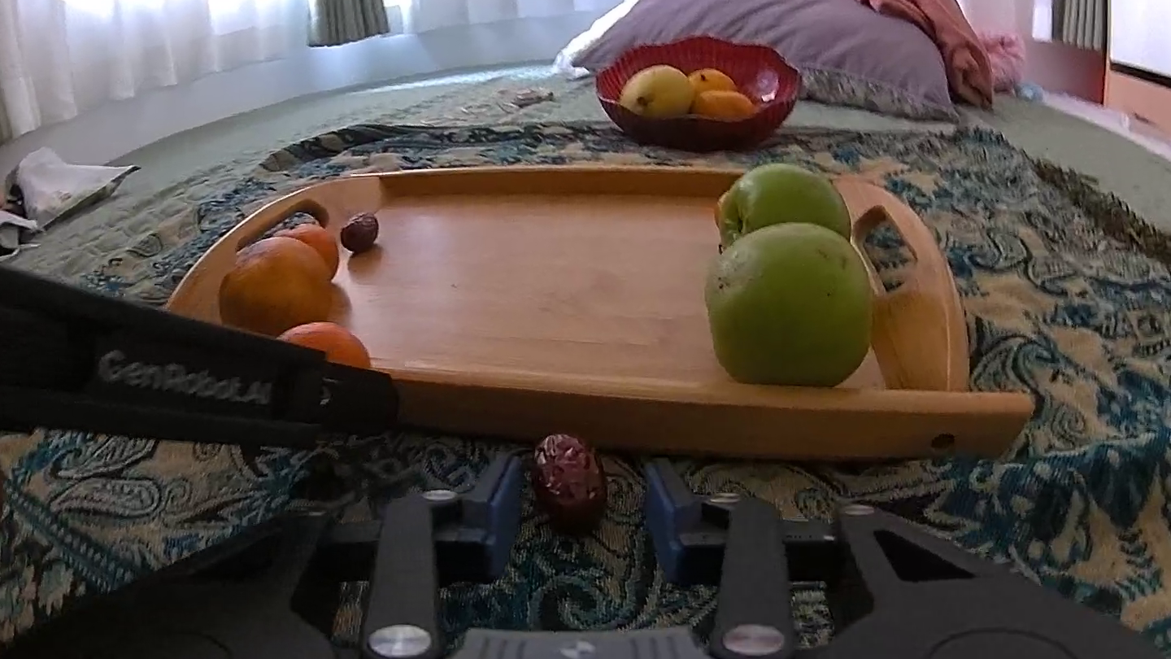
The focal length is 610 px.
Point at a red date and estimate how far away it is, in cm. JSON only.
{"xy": [571, 483], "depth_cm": 15.9}
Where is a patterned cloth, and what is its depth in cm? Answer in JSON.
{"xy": [1075, 372], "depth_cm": 18.9}
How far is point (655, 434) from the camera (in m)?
0.18
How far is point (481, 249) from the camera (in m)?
0.33
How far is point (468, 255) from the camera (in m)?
0.32
